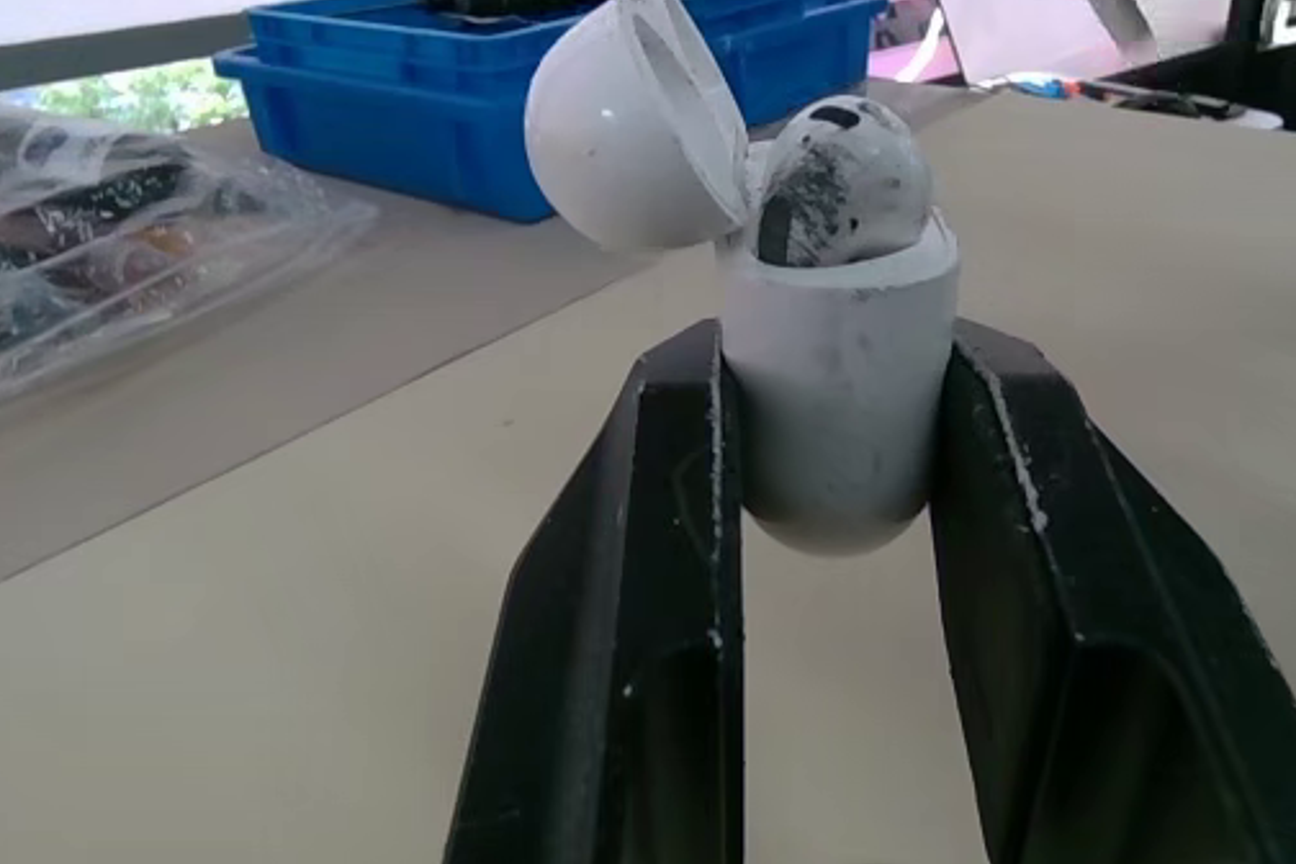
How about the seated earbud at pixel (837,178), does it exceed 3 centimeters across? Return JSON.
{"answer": false}

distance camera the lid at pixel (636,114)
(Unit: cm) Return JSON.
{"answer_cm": 7}

